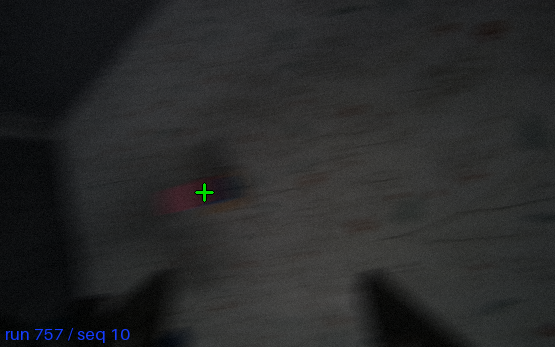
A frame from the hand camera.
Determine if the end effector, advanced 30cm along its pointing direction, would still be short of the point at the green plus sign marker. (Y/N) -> N.
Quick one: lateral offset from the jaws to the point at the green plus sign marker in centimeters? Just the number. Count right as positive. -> -7.4
